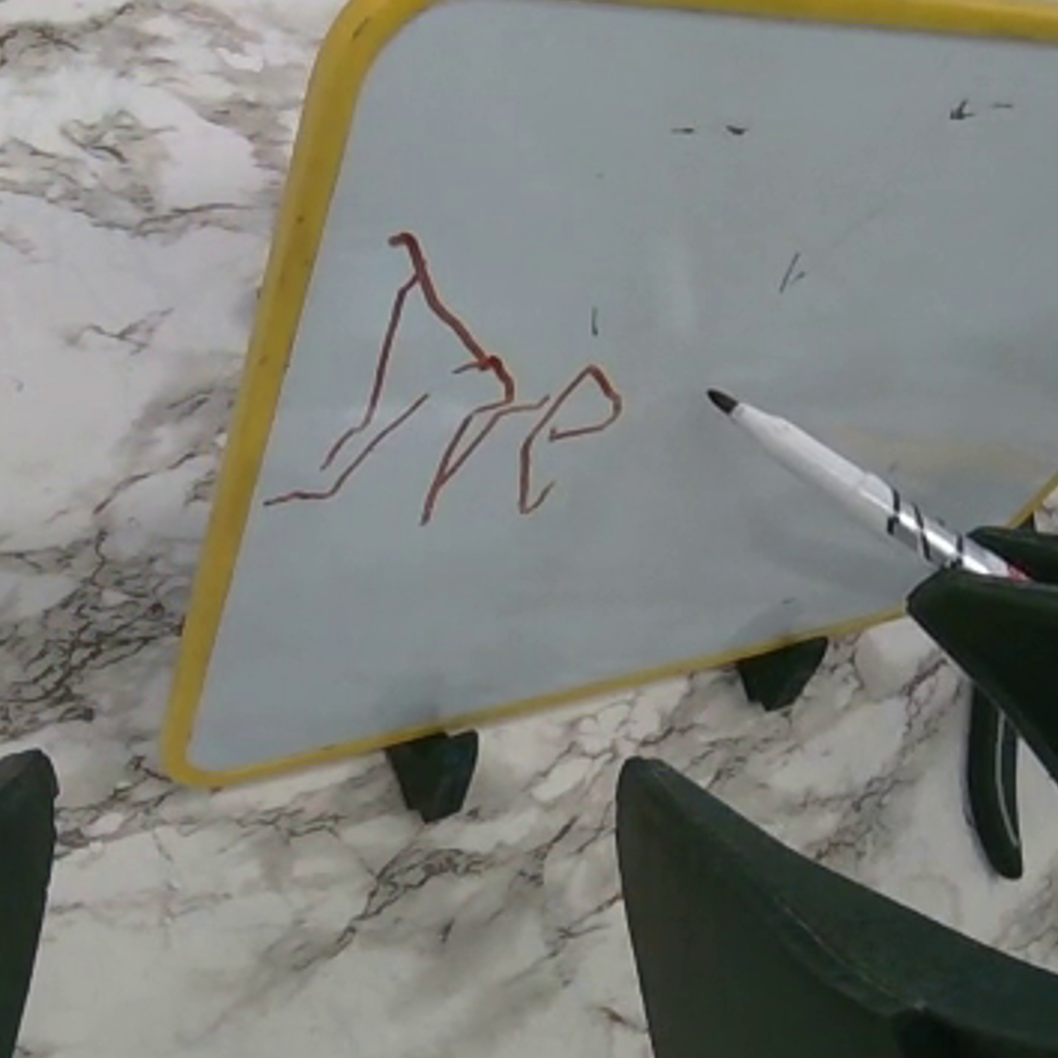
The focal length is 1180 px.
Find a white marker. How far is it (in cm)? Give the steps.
Location: (817, 464)
Edges: (708, 395), (993, 575)
Span in the image = √((993 − 708)² + (575 − 395)²) = 337 px
Real span ≈ 6.9 cm
Distance from the camera = focal length × real span / span in the image = 1180 × 6.9 / 337 = 24.2 cm
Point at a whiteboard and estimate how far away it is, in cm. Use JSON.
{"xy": [605, 186], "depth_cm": 19.4}
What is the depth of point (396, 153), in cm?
17.1
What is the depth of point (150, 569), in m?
0.332
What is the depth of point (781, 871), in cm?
10.3
